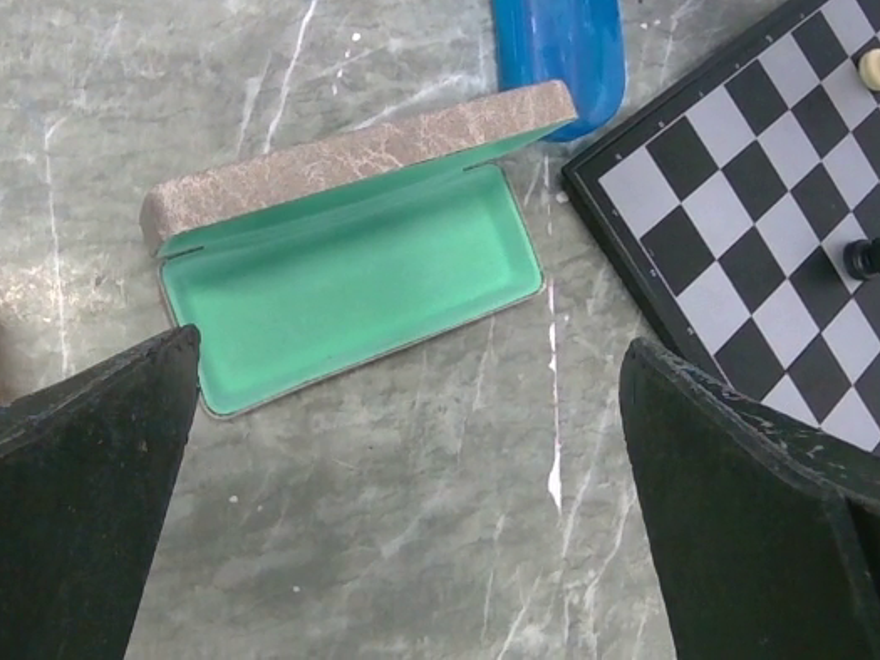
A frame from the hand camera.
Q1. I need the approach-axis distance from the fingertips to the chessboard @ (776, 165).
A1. Approximately 21.8 cm.

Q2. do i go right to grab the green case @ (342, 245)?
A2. No.

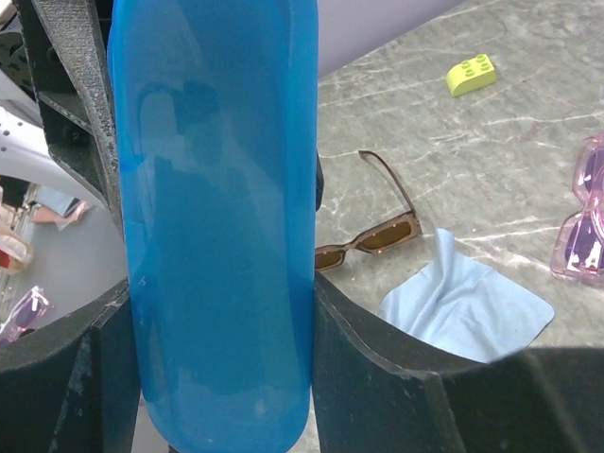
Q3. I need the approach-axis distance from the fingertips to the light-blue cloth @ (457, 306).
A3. Approximately 9.9 cm.

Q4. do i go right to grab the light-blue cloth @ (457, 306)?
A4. Yes.

